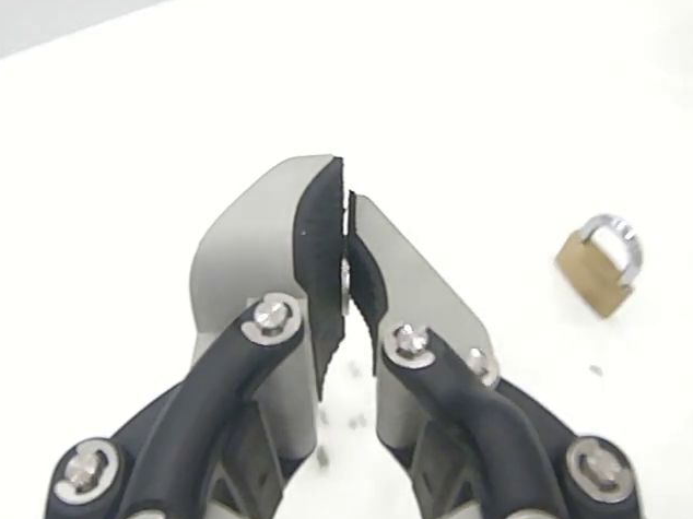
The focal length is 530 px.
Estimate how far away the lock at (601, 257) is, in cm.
27.5
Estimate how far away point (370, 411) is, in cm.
26.4
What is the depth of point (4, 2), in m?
1.49
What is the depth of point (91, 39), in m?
0.45
